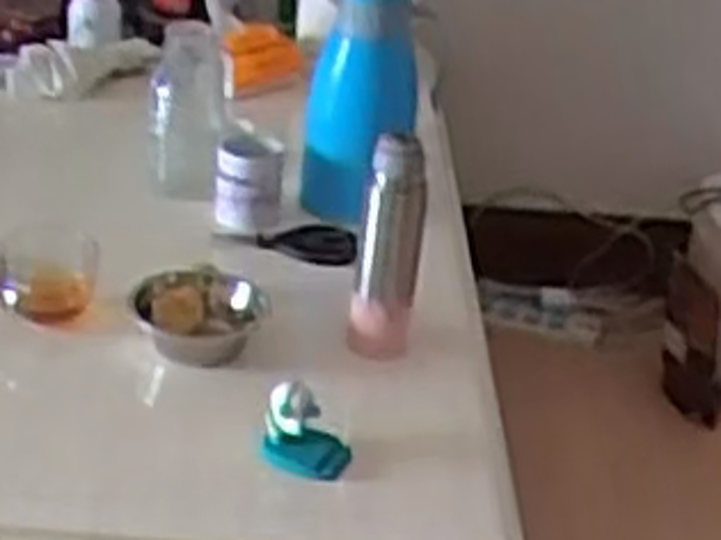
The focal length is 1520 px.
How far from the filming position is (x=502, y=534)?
4.571 feet

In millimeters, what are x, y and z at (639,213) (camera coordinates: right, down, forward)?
(467, -94, 2629)

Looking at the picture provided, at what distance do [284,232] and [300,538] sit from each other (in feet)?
1.952

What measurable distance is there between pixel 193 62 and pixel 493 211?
1.030 m

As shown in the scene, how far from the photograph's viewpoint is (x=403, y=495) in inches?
56.47

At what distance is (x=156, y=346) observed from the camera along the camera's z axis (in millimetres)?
1540

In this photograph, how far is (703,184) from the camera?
8.286 ft

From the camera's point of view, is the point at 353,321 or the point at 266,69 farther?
the point at 266,69

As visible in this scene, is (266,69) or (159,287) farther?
(266,69)

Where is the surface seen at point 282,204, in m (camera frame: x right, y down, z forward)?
(-0.096, -0.080, 1.873)

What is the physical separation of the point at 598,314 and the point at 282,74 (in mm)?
751

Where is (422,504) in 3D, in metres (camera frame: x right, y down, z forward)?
(0.057, 0.218, 1.421)

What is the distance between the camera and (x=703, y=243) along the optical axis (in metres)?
2.583

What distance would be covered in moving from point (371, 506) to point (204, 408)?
0.199m

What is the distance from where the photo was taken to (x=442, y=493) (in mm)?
1462

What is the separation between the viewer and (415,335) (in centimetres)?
167.8

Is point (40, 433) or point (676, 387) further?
point (676, 387)

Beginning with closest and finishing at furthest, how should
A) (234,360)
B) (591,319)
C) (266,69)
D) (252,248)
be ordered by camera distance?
(234,360)
(252,248)
(266,69)
(591,319)

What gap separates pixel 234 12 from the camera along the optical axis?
226.4cm

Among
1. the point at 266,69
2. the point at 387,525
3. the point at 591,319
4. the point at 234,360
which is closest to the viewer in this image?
the point at 387,525

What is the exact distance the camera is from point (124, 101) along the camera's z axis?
215.9cm

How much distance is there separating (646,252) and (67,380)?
1.432 metres

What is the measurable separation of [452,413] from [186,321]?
0.294m
